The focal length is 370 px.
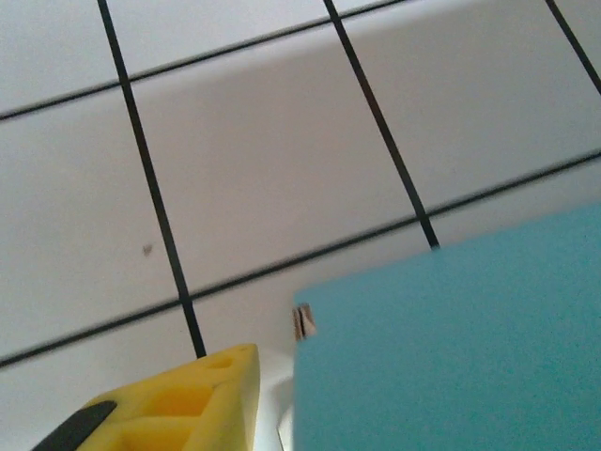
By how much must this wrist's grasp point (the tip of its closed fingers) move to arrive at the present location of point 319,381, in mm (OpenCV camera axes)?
(6, 19, 34)

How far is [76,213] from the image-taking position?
150mm

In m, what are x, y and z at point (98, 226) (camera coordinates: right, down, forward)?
(-0.081, 0.000, 0.149)

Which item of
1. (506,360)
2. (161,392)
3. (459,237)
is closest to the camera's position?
(161,392)

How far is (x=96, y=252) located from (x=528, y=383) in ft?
0.537

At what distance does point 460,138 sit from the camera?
0.521 ft

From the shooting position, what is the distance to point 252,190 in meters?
0.153

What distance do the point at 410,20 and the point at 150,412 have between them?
0.184m

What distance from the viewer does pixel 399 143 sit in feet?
0.518

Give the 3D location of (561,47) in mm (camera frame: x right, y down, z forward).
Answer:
(120, -83, 169)

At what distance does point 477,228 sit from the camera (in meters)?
0.150

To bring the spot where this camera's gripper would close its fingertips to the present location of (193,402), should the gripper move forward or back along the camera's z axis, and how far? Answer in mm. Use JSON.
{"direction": "back", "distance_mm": 23}

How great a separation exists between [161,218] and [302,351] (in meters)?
0.077

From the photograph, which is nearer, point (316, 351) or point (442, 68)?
point (316, 351)

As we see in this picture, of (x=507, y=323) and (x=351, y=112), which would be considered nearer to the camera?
(x=507, y=323)

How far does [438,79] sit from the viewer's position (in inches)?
6.48

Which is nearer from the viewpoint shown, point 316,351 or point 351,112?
point 316,351

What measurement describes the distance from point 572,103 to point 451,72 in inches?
2.16

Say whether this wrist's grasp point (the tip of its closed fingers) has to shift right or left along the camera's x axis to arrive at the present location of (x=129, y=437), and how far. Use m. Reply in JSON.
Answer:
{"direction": "left", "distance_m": 0.028}

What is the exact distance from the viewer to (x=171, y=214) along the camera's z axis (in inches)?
5.91

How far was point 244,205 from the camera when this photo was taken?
151 mm

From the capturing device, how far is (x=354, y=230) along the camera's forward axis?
0.491 ft

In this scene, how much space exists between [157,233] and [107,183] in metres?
0.031

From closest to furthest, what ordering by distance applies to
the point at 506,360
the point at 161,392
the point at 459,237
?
the point at 161,392 → the point at 506,360 → the point at 459,237

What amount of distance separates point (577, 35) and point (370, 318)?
16.3cm

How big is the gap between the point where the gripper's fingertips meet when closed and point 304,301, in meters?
0.050

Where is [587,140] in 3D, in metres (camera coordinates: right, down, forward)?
(0.125, -0.038, 0.159)
